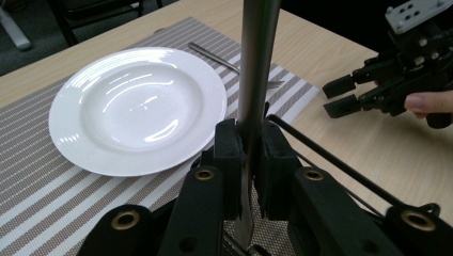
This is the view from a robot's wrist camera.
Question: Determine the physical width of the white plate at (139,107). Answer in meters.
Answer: roughly 0.206m

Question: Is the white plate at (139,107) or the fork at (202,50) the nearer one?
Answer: the white plate

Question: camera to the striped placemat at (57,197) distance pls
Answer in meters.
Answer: roughly 0.245m

